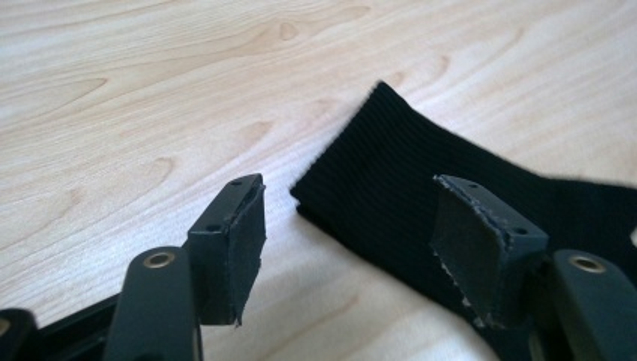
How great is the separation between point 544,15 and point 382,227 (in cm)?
20.3

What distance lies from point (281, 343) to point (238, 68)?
143mm

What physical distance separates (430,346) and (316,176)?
0.274ft

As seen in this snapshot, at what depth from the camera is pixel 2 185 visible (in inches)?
5.72

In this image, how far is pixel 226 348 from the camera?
0.124 m

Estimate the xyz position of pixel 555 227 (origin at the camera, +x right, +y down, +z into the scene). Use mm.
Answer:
(109, 22, 149)

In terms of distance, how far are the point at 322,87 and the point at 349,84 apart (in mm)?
16

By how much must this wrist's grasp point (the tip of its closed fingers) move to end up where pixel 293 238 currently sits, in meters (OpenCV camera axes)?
(-0.021, 0.018, 0.030)

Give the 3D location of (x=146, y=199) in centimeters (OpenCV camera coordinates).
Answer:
(-7.8, 0.8, 14.7)

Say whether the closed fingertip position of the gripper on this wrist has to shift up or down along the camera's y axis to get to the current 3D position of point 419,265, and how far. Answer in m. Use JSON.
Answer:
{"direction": "down", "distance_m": 0.029}

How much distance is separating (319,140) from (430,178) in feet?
0.189

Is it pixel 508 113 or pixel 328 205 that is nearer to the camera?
pixel 328 205

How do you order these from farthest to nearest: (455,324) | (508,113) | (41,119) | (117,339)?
(508,113)
(41,119)
(455,324)
(117,339)

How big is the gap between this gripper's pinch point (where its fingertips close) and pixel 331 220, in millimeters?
32

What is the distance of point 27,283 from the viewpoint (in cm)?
12.9

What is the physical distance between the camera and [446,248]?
0.307 feet

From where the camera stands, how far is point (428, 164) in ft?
0.528

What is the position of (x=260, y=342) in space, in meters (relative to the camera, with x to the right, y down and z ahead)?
(-0.022, 0.062, 0.125)

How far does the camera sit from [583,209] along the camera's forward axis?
0.505 ft

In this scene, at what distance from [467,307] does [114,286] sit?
14.4cm

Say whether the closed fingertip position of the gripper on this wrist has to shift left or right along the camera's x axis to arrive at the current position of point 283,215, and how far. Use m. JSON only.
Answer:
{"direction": "left", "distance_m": 0.026}

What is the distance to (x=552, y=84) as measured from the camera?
195 mm

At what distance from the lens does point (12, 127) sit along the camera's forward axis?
0.158m

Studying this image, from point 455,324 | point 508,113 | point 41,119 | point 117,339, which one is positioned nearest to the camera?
point 117,339

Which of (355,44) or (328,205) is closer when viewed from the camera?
(328,205)

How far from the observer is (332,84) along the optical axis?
0.183 m
